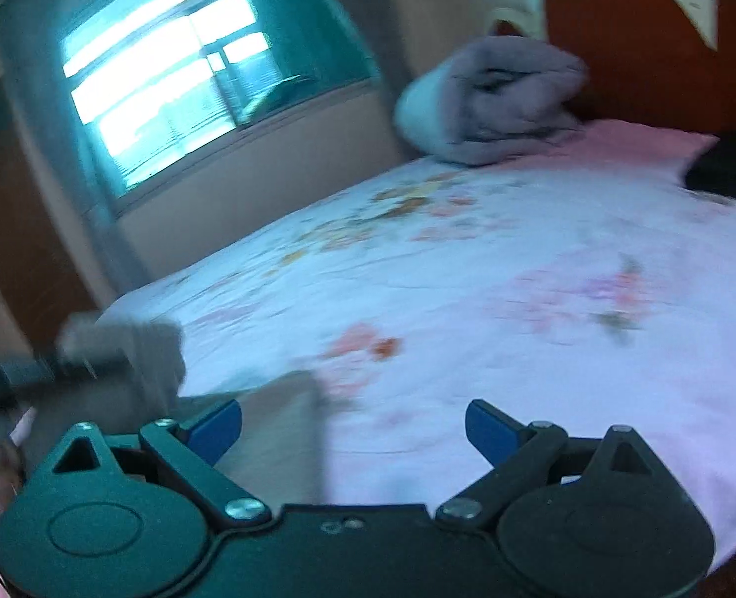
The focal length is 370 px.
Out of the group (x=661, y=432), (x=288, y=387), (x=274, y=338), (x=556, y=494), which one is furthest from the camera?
(x=274, y=338)

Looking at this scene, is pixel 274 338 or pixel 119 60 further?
pixel 119 60

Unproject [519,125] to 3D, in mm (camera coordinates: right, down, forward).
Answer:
(395, -457, 833)

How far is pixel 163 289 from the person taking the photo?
47.26 inches

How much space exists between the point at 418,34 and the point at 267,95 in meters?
0.881

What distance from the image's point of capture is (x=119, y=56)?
1410 millimetres

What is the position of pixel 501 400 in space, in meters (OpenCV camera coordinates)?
(0.099, 0.074, 0.254)

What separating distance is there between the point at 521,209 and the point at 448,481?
48.1 centimetres

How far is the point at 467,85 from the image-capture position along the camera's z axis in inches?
30.47

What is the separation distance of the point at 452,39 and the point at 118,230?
82.15 inches

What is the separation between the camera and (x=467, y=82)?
77.1 cm

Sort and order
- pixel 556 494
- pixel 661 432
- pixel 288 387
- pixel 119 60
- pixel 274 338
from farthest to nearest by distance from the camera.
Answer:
pixel 119 60 → pixel 274 338 → pixel 288 387 → pixel 661 432 → pixel 556 494

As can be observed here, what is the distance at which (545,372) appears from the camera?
0.259m

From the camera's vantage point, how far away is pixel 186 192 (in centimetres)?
170.1

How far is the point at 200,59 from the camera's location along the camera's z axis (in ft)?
5.136

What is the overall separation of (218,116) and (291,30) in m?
0.637

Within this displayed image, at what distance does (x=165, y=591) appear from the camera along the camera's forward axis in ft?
0.108

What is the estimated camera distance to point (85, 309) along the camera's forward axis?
5.938 feet

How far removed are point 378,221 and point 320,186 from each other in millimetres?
1112

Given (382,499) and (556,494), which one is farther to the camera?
(382,499)

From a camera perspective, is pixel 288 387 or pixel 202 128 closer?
pixel 288 387

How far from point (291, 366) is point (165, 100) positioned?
1987mm

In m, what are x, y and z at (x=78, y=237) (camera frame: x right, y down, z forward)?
(-1.674, -0.390, 1.648)
